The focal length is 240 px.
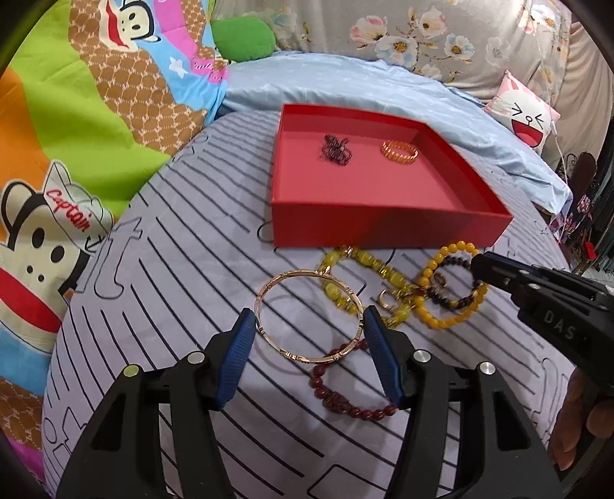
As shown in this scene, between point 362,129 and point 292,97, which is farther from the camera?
point 292,97

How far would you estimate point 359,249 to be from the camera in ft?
0.636

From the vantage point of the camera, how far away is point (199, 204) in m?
0.221

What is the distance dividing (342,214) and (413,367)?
0.383 feet

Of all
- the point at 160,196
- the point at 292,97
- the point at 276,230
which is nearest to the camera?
the point at 276,230

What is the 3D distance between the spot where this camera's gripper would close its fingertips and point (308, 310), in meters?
0.034

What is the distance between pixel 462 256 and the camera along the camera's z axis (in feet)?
0.671

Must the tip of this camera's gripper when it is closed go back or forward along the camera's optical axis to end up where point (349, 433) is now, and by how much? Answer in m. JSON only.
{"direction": "back", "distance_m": 0.021}

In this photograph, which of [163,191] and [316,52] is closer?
[163,191]

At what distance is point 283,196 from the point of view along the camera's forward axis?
0.233 metres

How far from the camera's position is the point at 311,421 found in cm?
11.5

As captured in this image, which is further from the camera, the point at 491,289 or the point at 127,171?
the point at 127,171

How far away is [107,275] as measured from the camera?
15.7 cm

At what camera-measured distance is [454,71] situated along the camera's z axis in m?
0.800

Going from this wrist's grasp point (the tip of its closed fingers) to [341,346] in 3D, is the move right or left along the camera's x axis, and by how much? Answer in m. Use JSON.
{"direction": "right", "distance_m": 0.023}

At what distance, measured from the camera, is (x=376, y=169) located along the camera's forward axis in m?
0.287

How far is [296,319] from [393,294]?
79 mm

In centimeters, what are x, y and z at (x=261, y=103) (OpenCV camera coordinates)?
(-9.7, -31.2, 42.8)

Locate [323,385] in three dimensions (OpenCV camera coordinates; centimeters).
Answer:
(1.0, 8.4, 13.0)

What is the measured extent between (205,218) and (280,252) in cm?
8.3

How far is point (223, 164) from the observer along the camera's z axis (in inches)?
10.60

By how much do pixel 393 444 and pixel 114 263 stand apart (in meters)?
0.266

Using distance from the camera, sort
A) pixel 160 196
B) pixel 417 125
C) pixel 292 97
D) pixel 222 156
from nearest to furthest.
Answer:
1. pixel 160 196
2. pixel 222 156
3. pixel 417 125
4. pixel 292 97

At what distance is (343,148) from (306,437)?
1.032 feet

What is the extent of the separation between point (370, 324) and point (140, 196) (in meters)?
0.274

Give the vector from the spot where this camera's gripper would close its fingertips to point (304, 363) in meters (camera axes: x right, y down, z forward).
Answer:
(-0.002, 0.038, 0.009)

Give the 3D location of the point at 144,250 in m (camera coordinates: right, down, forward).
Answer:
(-0.149, 0.001, 0.179)
